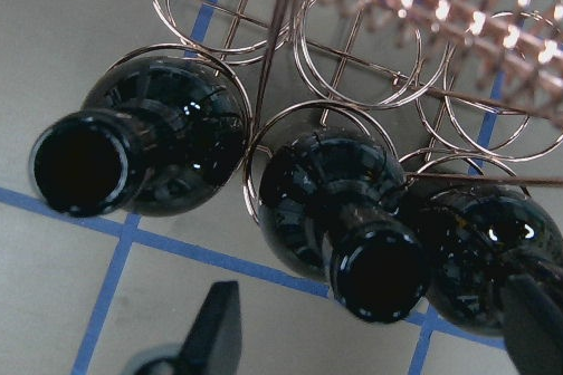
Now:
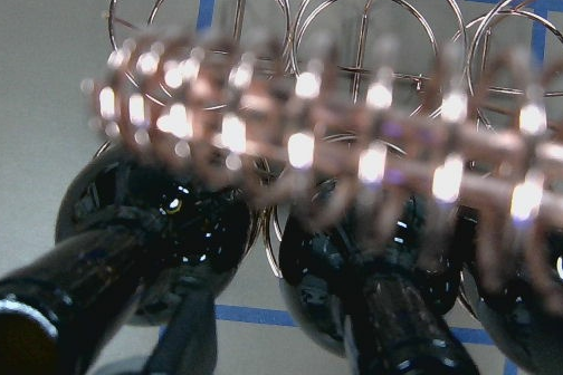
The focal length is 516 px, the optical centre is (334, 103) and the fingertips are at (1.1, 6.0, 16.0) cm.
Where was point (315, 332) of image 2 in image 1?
[282, 248]
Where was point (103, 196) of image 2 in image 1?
[124, 96]
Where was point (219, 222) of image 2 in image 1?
[220, 141]
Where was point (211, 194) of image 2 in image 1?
[220, 115]
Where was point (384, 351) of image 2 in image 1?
[354, 228]
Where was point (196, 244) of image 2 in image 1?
[198, 153]
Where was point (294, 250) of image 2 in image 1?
[275, 179]
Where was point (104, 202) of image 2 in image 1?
[126, 98]
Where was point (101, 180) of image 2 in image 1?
[122, 84]
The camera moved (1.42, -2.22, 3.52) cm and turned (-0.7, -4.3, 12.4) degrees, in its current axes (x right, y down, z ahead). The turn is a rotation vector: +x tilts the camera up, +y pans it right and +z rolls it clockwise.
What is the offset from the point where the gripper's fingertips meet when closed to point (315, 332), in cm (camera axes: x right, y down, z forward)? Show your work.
In image 1: (282, 248)
Lens distortion: small
Without the rotation = (282, 248) rotated by (0.7, 4.3, -12.4) degrees = (352, 244)
Parallax in y = 244 - 332 = -88 px
Pixels from centre = 244 - 103 = 141 px
Depth = (focal length * move down - pixels from centre * move ahead) / parallax = (516 * (-2.22) - 141 * 3.52) / (-88) = (-1145.52 - 496.32) / (-88) = -1641.84 / (-88) = 18.7 cm
Right of the camera = (x - centre x) * depth / focal length = (315 - 334) * 18.7 / 516 = -0.7 cm
Down from the camera = (y - centre y) * depth / focal length = (332 - 103) * 18.7 / 516 = 8.3 cm
From the fingertips = (right, down, depth) - fingertips = (-0.7, 8.3, 18.7) - (1.1, 6.0, 16.0) = (-1.8, 2.3, 2.7) cm
Would closing now pinch that exact spot? no
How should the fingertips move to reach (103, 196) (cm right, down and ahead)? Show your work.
In image 1: (124, 96)
Lens distortion: small
Without the rotation = (124, 96) rotated by (0.7, 4.3, -12.4) degrees = (170, 130)
Parallax in x = 170 - 103 = 67 px
Pixels from centre = 170 - 334 = -164 px
Depth = (focal length * move right - pixels from centre * move ahead) / parallax = (516 * 1.42 - (-164) * 3.52) / 67 = (732.72 - (-577.28)) / 67 = 1310 / 67 = 19.6 cm
Right of the camera = (x - centre x) * depth / focal length = (103 - 334) * 19.6 / 516 = -8.8 cm
Down from the camera = (y - centre y) * depth / focal length = (196 - 103) * 19.6 / 516 = 3.5 cm
From the fingertips = (right, down, depth) - fingertips = (-8.8, 3.5, 19.6) - (1.1, 6.0, 16.0) = (-9.9, -2.5, 3.6) cm
Would closing now pinch that exact spot? no
